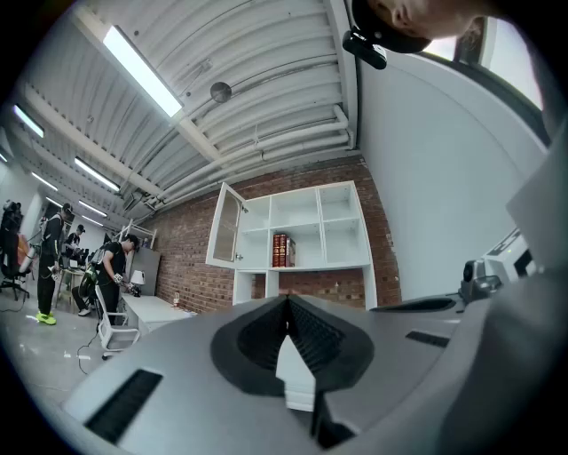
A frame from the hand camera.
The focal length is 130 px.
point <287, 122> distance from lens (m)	1.40
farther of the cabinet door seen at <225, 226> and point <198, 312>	point <198, 312>
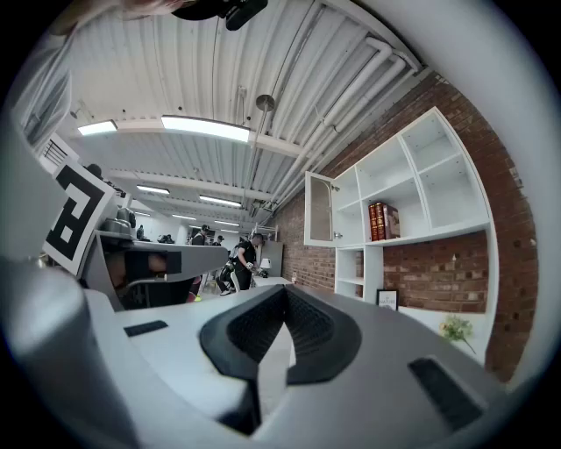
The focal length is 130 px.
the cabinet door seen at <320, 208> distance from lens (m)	1.06
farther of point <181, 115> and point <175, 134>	point <175, 134>
